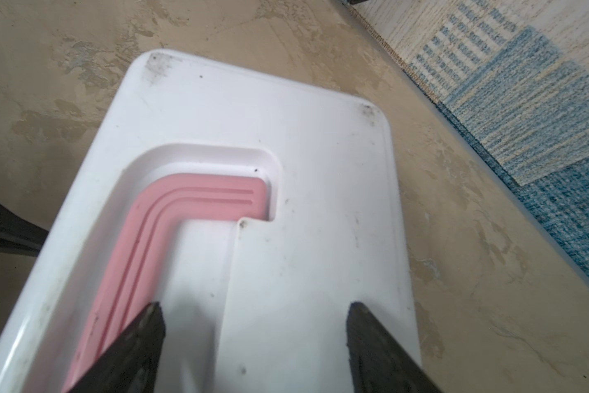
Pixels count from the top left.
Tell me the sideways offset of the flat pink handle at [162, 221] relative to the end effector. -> Roughly 36 mm to the left.
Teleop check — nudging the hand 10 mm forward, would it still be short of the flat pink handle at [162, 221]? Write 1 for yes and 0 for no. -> 1
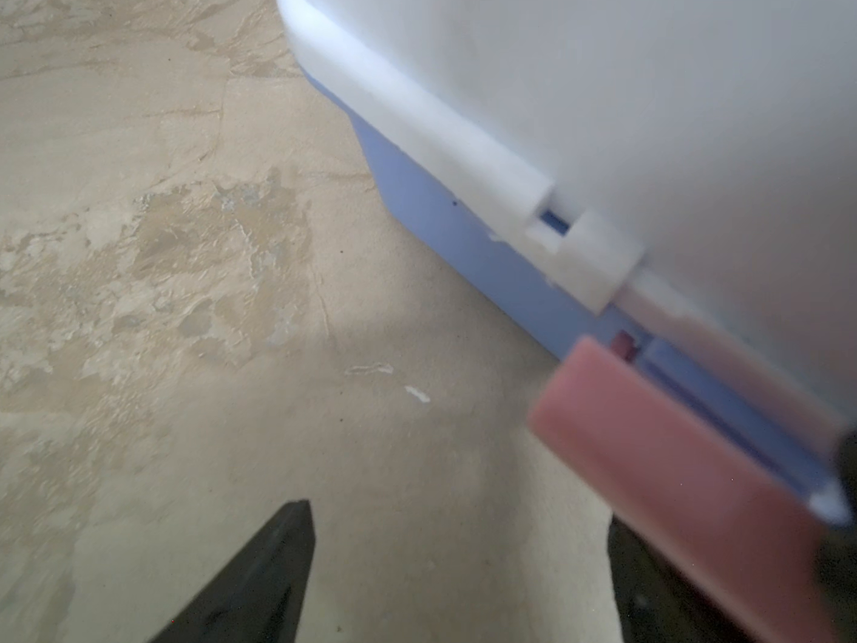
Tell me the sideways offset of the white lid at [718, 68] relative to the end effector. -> Roughly 30 mm to the right.
